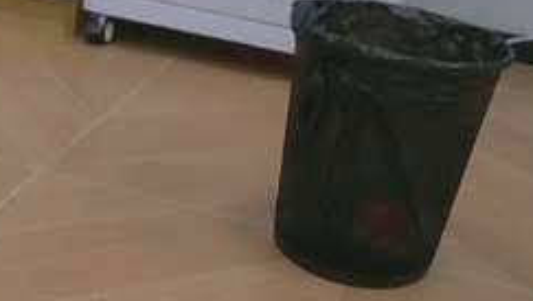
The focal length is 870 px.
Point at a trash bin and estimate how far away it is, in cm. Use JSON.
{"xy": [395, 82], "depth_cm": 82.0}
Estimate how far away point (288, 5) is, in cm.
147.4
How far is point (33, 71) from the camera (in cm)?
142.6
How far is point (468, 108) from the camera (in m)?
0.851
